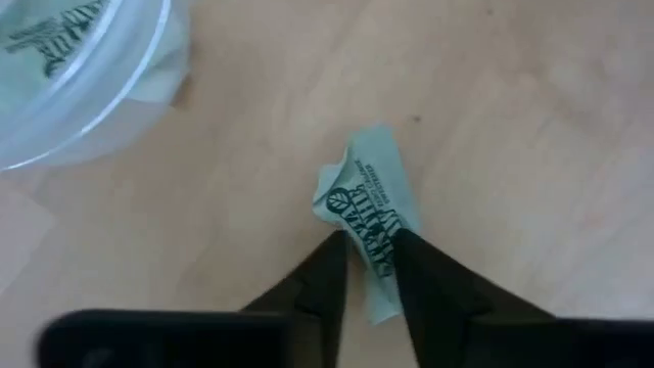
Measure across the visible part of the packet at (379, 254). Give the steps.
Real span ≈ 5.2 cm
Edge pixels: (346, 149), (399, 314)
Apparent span = √((399 − 346)² + (314 − 149)²) = 173 px
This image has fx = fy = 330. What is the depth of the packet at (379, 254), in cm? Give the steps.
Depth = focal length × real span / apparent span = 330 × 5.2 / 173 = 9.9 cm
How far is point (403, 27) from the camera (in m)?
0.106
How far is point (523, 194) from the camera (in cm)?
10.4
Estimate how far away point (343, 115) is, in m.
0.105
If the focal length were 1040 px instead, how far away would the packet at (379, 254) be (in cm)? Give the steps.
Depth = focal length × real span / apparent span = 1040 × 5.2 / 173 = 31.3 cm
